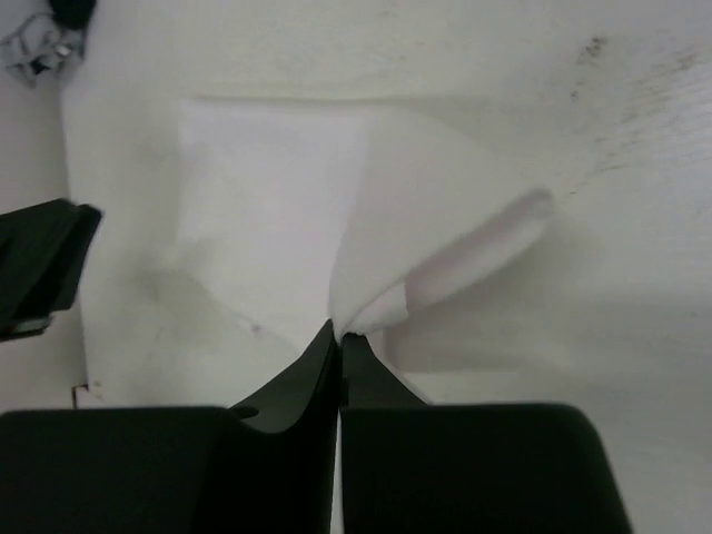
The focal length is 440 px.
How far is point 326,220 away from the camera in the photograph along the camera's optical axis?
0.284 metres

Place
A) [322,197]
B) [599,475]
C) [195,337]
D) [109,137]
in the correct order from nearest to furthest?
[599,475]
[322,197]
[195,337]
[109,137]

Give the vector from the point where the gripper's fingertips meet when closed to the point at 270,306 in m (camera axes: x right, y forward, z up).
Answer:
(-0.061, 0.184, -0.008)

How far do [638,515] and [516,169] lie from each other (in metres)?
0.153

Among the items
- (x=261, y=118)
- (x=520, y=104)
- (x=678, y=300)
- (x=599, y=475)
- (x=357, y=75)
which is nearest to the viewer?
(x=599, y=475)

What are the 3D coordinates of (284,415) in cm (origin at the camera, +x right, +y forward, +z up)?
(-1.2, 7.2, -2.4)

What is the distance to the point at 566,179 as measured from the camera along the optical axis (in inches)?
7.24

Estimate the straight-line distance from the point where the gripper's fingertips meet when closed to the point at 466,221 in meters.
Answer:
0.096

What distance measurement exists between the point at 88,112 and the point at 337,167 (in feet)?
1.594

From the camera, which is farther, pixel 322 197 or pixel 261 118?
pixel 261 118

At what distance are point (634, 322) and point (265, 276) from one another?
0.244 m

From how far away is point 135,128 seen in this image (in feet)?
1.563

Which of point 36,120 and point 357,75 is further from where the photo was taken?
point 36,120

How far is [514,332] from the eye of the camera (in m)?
0.205

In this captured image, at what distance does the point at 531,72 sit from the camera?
19.0cm

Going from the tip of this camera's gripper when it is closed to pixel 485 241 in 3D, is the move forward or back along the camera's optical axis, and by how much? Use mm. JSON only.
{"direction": "forward", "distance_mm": 59}

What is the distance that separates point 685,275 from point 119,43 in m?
0.571

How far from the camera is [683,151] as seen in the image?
0.156 m

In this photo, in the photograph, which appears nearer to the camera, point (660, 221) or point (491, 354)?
point (660, 221)

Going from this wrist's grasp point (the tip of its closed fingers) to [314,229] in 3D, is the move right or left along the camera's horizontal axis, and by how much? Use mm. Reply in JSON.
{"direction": "left", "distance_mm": 24}

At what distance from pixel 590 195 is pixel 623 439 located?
3.99 inches

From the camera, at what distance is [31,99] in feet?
2.239

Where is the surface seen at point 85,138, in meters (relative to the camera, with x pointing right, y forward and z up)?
(-0.375, 0.594, 0.182)

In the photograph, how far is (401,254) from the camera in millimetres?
237

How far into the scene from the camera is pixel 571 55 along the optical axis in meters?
0.178

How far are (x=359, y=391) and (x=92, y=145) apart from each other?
0.633m

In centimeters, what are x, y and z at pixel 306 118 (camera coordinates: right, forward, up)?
(-3.4, 28.8, 10.1)
